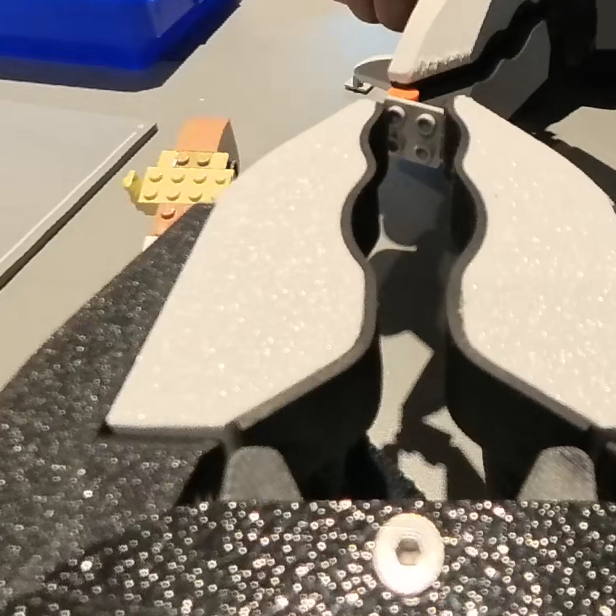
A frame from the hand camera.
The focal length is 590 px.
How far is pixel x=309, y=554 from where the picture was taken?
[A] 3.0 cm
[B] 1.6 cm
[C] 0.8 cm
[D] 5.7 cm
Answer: [D]
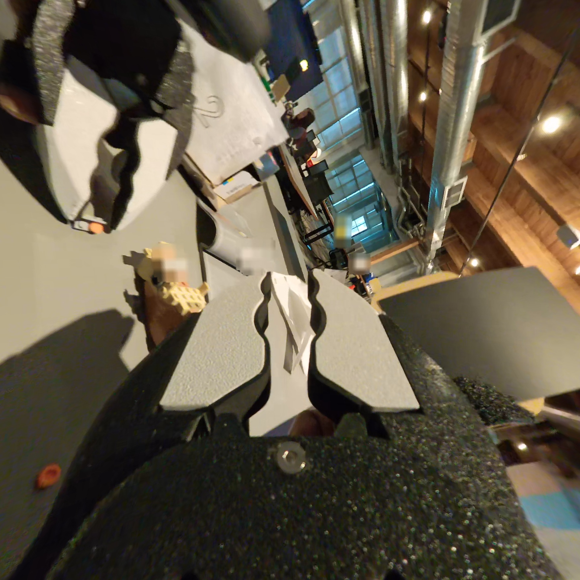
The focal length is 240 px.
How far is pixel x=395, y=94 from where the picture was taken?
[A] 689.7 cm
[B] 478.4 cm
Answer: [B]
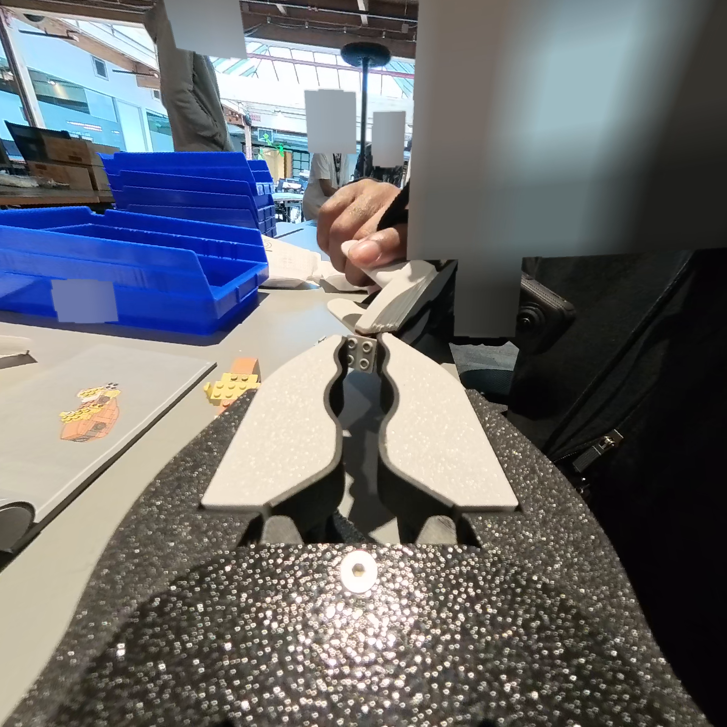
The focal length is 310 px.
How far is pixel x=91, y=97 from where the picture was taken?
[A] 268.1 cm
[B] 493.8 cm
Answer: [B]
